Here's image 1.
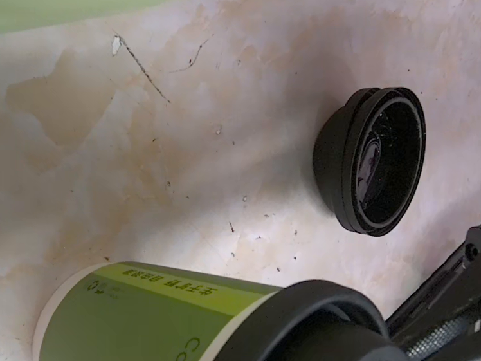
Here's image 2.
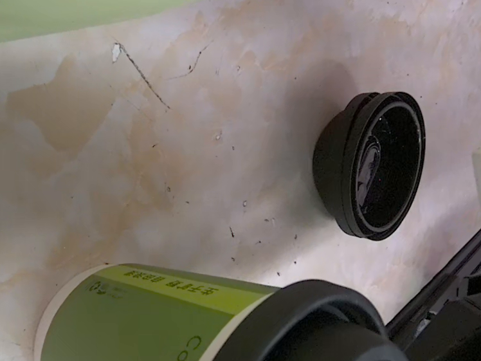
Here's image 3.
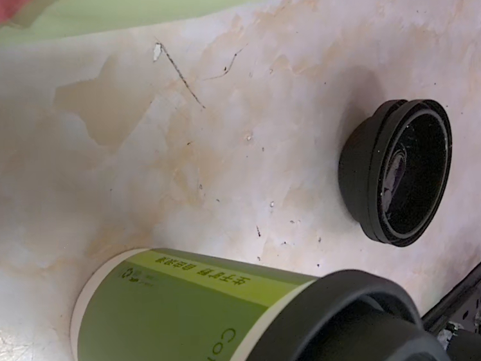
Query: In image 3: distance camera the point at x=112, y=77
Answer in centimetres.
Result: 17.5 cm
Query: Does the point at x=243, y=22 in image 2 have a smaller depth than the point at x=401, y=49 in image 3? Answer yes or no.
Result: yes
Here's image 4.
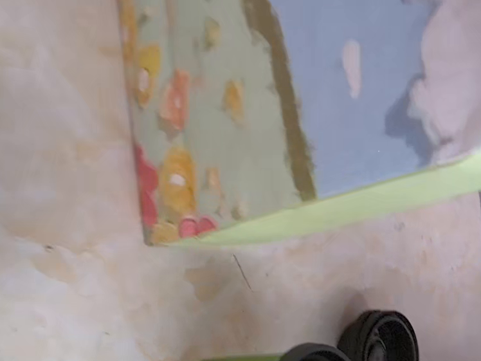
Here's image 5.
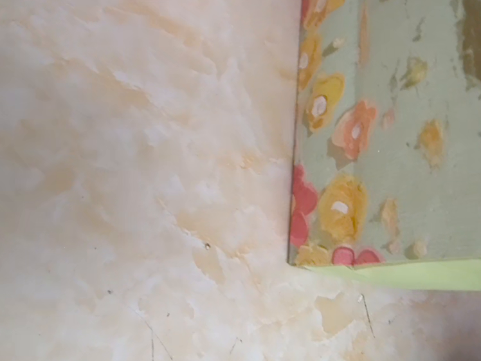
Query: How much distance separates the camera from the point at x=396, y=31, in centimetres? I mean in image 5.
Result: 26.2 cm
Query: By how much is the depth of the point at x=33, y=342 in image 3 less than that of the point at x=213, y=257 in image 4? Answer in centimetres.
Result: 17.6 cm
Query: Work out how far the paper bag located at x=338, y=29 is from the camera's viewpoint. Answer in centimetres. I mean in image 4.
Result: 18.2 cm
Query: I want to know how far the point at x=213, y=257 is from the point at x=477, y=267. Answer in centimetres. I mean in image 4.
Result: 50.9 cm
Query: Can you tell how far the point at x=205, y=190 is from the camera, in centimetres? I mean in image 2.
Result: 22.0 cm
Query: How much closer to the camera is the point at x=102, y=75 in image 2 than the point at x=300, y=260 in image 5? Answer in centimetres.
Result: 11.5 cm
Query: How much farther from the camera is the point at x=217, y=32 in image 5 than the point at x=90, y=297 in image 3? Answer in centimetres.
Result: 13.6 cm
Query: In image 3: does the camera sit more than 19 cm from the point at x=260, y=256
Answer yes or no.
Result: yes
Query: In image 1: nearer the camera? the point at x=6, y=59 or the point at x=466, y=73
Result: the point at x=6, y=59
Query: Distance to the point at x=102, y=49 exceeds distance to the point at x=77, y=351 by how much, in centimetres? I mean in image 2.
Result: 4.5 cm
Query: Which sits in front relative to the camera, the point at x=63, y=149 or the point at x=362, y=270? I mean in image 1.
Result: the point at x=63, y=149
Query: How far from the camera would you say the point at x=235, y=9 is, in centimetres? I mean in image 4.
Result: 22.8 cm
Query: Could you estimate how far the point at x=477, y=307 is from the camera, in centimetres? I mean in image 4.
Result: 63.0 cm
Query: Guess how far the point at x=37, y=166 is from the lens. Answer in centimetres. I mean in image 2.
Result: 16.0 cm
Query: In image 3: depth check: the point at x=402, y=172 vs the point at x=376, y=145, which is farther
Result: the point at x=402, y=172
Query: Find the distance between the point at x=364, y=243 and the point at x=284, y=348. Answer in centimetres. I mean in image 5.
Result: 9.2 cm
